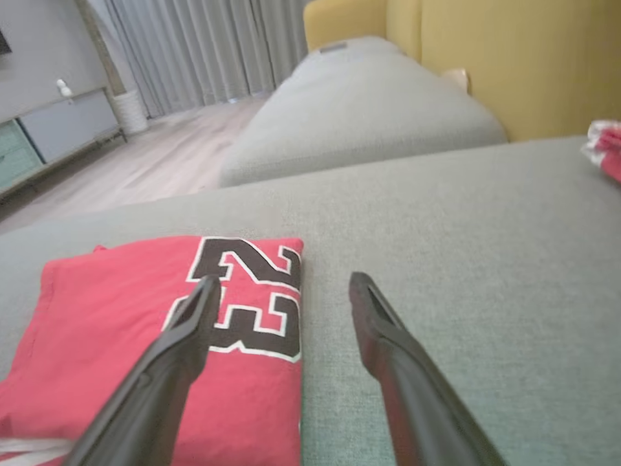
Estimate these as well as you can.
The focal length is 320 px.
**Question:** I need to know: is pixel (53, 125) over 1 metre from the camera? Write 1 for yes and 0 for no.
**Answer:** 1

